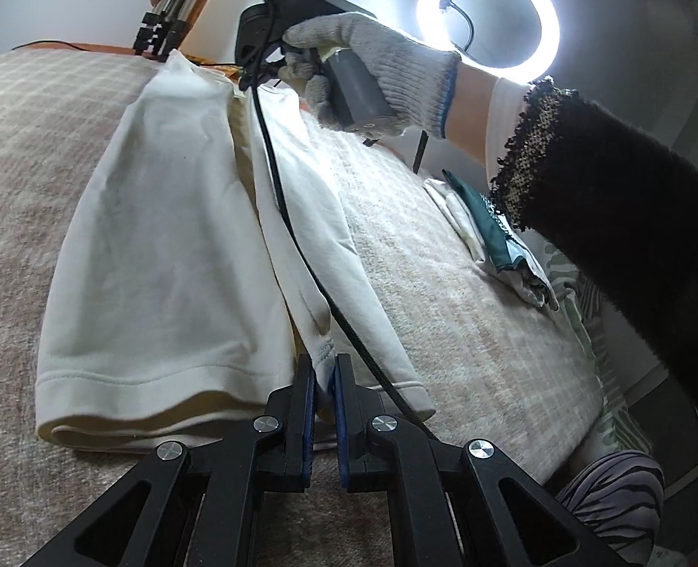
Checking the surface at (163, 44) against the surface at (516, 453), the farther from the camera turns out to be the surface at (163, 44).
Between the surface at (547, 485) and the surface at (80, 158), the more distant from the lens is the surface at (547, 485).
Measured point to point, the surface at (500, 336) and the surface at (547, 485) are 15.8 cm apart.
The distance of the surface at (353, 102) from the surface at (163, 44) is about 41.3 cm.
